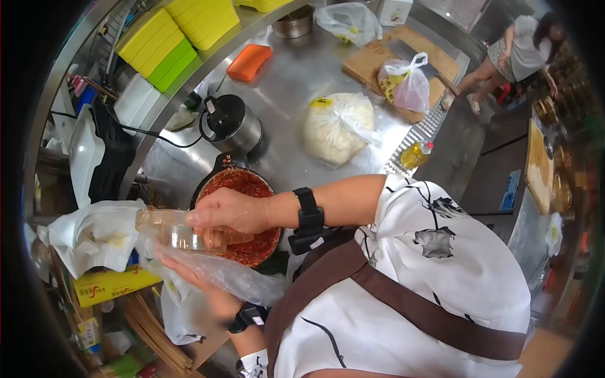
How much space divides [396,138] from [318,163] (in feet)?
0.883

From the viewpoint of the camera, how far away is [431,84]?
59.2 centimetres

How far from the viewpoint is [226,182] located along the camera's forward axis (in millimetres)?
440

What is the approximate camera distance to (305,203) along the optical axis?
0.268m

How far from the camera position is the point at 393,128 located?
0.580 meters

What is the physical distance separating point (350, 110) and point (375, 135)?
10.4 centimetres

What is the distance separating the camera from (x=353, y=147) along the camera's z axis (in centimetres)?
50.9

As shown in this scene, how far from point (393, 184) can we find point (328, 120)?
30.5 centimetres

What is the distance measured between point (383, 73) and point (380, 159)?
0.937 ft

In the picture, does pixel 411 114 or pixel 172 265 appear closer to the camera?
pixel 172 265

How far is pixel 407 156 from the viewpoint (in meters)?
1.369

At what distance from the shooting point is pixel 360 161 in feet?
1.854

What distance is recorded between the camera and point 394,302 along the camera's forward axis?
0.137m

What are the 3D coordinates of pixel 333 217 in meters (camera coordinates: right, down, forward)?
(0.017, 0.039, 0.284)

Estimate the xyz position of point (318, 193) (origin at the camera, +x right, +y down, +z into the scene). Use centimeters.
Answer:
(-0.5, 0.3, 27.7)

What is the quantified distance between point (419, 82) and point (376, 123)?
0.203m

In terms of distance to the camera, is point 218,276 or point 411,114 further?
point 411,114

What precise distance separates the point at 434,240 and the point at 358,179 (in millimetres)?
154

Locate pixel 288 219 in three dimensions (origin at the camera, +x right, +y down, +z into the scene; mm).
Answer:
(-46, 39, 262)

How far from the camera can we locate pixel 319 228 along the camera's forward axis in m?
0.295
